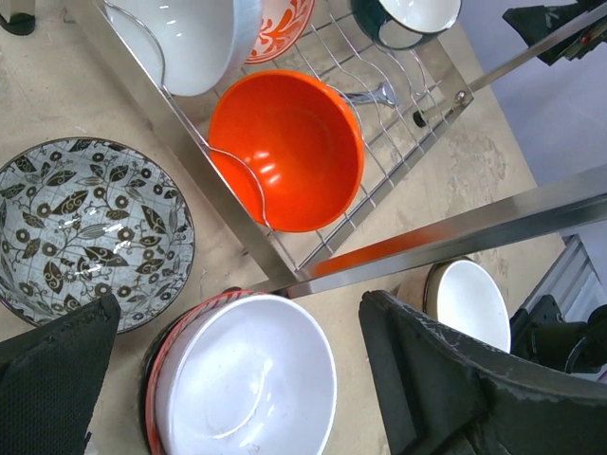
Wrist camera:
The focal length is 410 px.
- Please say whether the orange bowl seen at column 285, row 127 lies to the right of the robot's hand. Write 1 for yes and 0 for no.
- 1
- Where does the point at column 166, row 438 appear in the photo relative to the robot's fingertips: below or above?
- In the photo, the point at column 166, row 438 is below the robot's fingertips.
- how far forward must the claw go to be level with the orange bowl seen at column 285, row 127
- The orange bowl seen at column 285, row 127: 177mm.
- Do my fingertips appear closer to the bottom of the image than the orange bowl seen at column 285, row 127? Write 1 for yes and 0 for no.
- 1.
